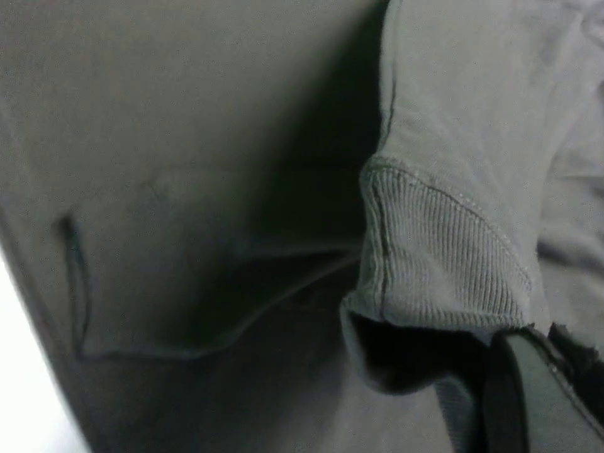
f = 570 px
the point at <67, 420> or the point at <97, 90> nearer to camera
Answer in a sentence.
Out of the point at <67, 420> and the point at <97, 90>, closest to the camera is the point at <67, 420>.
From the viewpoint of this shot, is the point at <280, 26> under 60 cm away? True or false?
true
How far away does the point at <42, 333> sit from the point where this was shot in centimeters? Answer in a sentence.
The estimated depth of the point at <42, 333> from the camera is 29.3 cm.
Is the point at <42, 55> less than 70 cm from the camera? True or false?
true
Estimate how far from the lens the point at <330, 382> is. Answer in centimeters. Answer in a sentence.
The camera sees the point at <330, 382> at a depth of 35.1 cm.
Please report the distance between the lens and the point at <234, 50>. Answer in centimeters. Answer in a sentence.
In camera coordinates, the point at <234, 50> has a depth of 37.6 cm.
